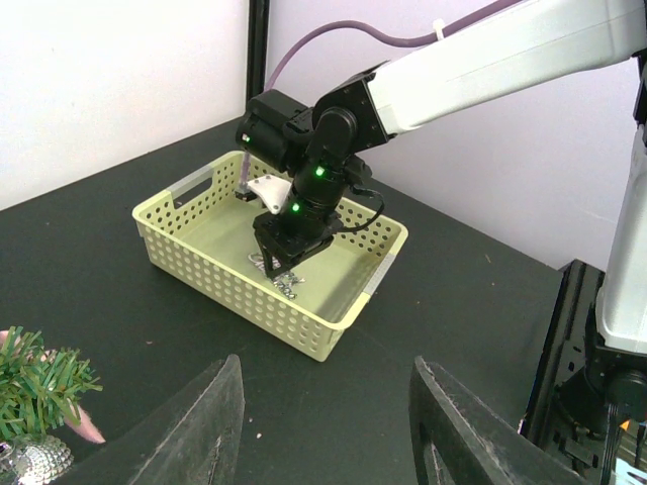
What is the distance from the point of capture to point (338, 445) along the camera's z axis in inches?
15.45

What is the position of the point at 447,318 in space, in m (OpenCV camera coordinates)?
(0.166, 0.101, 0.537)

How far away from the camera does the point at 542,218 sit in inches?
26.79

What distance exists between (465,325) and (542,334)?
11.1 centimetres

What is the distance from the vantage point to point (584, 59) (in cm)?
25.2

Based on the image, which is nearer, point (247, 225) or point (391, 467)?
point (391, 467)

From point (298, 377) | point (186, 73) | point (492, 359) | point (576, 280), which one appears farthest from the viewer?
point (186, 73)

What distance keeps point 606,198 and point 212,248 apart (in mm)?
607

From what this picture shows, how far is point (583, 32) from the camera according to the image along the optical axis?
0.24 meters

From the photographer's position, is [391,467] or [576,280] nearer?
[391,467]

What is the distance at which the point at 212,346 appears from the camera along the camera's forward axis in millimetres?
448

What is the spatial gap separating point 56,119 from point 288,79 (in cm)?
44.2

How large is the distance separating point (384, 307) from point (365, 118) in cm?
28.3

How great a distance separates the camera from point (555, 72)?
0.863 feet

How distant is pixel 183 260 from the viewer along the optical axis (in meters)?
0.47

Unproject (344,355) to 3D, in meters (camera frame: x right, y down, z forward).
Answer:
(0.023, 0.131, 0.469)

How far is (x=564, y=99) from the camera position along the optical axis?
58.0cm
